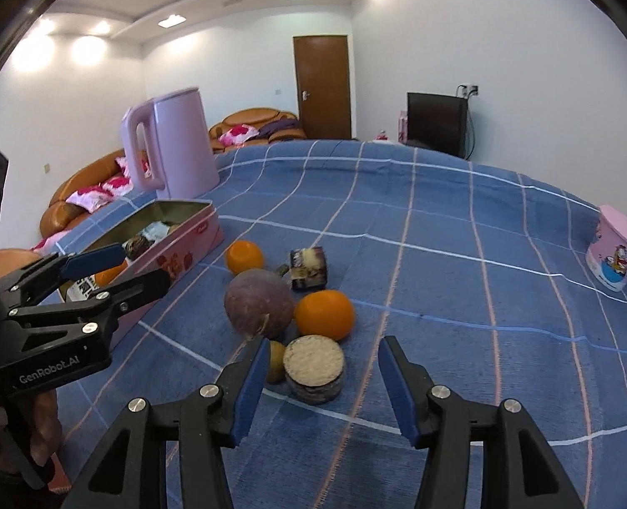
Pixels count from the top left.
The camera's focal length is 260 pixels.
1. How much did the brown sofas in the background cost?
The photo can't tell us what the sofas cost.
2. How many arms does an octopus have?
An octopus has eight arms.
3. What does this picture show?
A gripper is over a table covered with a blue checked cloth, with fruit and other small items on it, in a room with brown sofas and a dark screen.
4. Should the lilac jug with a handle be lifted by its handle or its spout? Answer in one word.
Handle
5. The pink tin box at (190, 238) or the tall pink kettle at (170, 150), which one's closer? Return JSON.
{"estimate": "pink tin box"}
